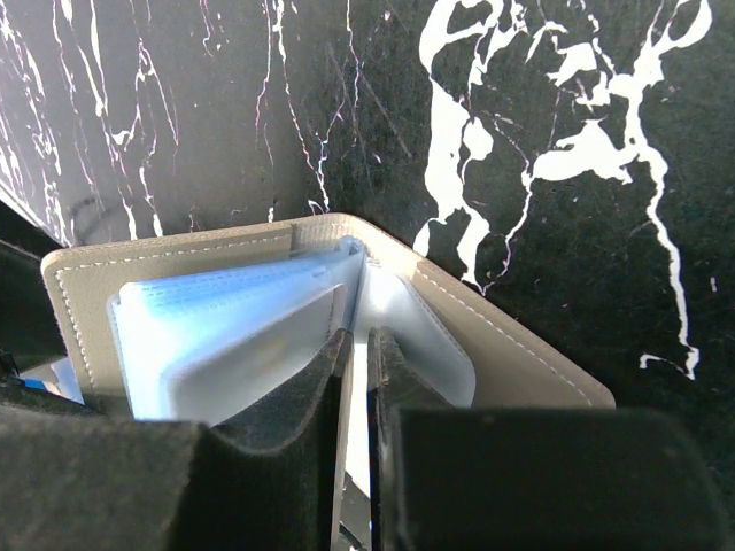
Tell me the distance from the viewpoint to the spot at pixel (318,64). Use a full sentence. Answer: The estimated depth of the spot at pixel (318,64) from the camera is 13 centimeters.
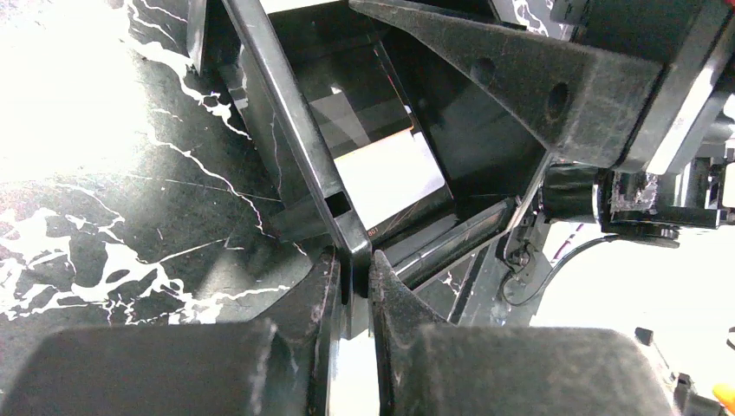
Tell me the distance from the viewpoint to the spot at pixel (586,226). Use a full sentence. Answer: The estimated depth of the spot at pixel (586,226) from the camera is 50 centimeters.
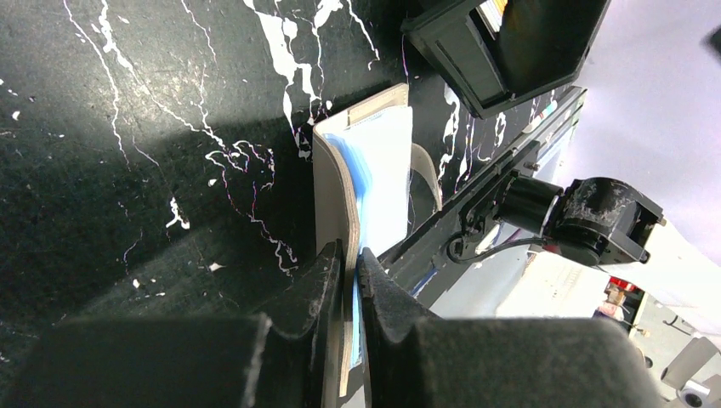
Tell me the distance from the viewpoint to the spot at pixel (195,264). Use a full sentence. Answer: The estimated depth of the spot at pixel (195,264) from the camera is 17 centimeters.
